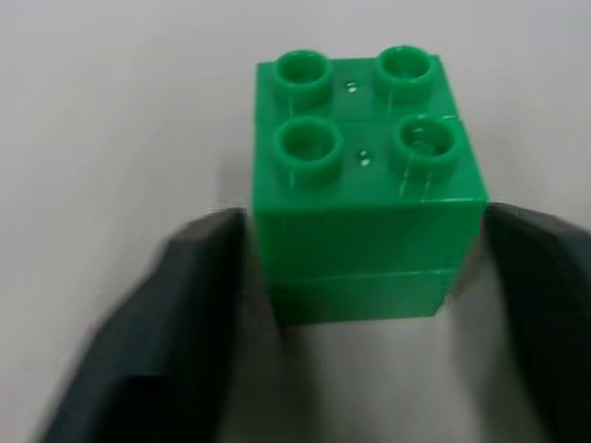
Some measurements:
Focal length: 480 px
The Euclidean distance from the spot at [431, 345] to the green studded plastic cube at [361, 180] measures 42 mm.
The distance separating the spot at [320, 78] and the spot at [204, 193] is roughly 53 mm.
The green studded plastic cube at [361, 180] appears at a camera distance of 74 mm.
